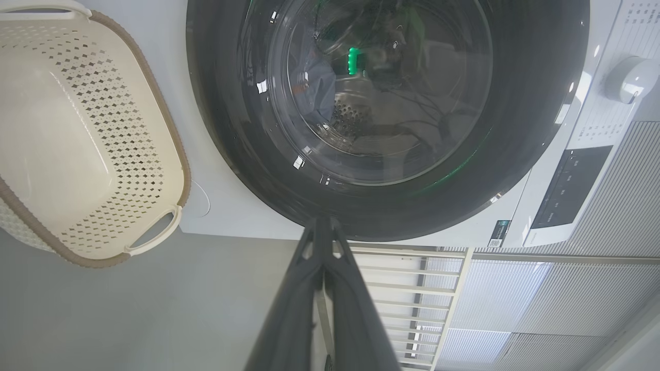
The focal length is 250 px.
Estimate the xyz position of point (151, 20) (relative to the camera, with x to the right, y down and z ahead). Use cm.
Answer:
(-24.5, -22.0, 33.3)

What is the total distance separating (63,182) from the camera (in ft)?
1.192

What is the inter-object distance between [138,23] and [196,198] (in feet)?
0.994

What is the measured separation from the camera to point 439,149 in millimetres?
371

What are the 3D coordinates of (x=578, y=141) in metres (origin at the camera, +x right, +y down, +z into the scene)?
(0.314, -0.049, 0.306)

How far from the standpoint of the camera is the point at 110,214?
0.393m

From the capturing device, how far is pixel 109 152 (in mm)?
417

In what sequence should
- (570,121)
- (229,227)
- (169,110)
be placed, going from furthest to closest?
(229,227), (169,110), (570,121)

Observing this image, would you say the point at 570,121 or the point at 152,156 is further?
the point at 152,156

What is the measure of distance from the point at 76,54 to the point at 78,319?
15.41 inches

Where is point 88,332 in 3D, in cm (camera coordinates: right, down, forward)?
(-38.4, 24.3, 37.6)

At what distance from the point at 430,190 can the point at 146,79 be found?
0.451 metres

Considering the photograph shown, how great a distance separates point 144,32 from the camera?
0.342 meters

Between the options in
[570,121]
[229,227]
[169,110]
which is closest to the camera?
[570,121]

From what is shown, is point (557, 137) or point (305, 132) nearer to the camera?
point (557, 137)

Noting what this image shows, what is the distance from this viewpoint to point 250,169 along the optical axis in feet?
1.263

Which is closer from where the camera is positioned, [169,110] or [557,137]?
[557,137]

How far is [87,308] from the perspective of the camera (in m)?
0.378

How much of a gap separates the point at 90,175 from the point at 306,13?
1.416ft

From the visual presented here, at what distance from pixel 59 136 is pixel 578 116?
0.706 meters

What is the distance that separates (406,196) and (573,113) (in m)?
0.225

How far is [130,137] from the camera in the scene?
0.406m

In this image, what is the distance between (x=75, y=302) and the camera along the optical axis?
360 mm
